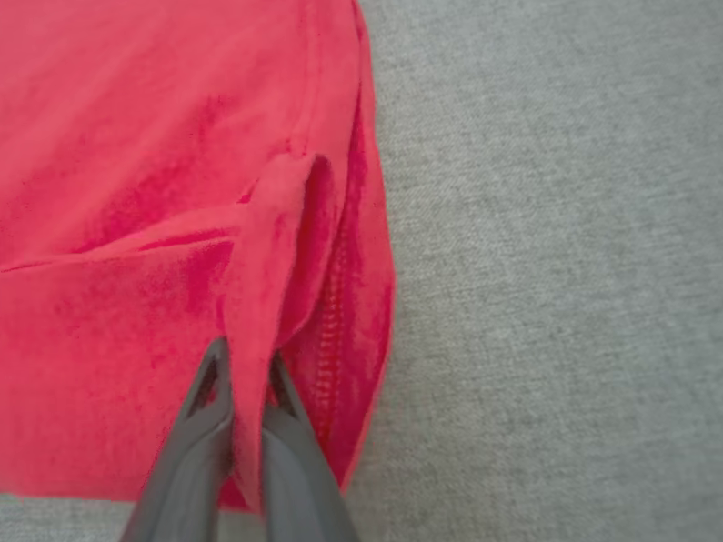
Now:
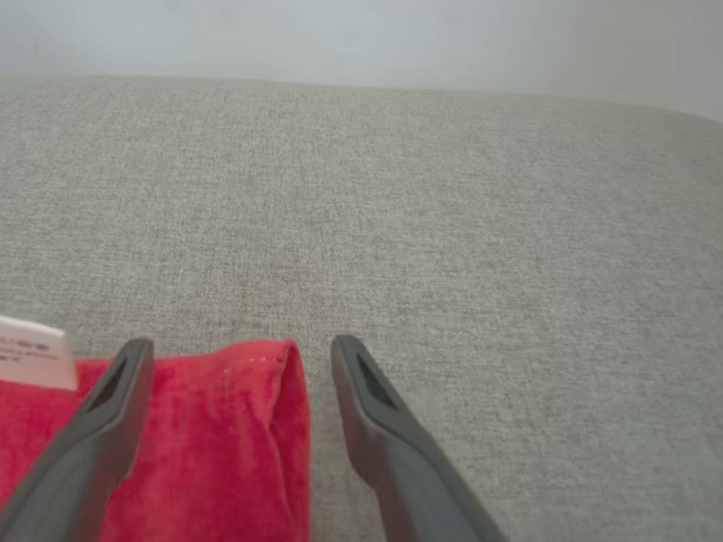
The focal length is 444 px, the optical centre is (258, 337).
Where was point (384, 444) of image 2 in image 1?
on the gripper
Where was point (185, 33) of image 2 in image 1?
out of view
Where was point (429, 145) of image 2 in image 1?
out of view
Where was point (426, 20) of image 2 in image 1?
out of view
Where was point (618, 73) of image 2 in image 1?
out of view
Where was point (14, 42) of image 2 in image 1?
out of view
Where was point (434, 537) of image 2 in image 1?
on the gripper
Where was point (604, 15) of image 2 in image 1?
out of view
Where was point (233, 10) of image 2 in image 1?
out of view
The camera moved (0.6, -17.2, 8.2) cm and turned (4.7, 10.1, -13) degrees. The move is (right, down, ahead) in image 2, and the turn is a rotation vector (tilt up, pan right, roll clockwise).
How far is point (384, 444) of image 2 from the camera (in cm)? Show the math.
Match in image 1: it moves with the camera, so can't triangulate
Depth ≈ 7.9 cm
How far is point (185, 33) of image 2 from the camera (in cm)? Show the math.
Match in image 1: out of view, so can't triangulate
Depth ≈ 35.3 cm
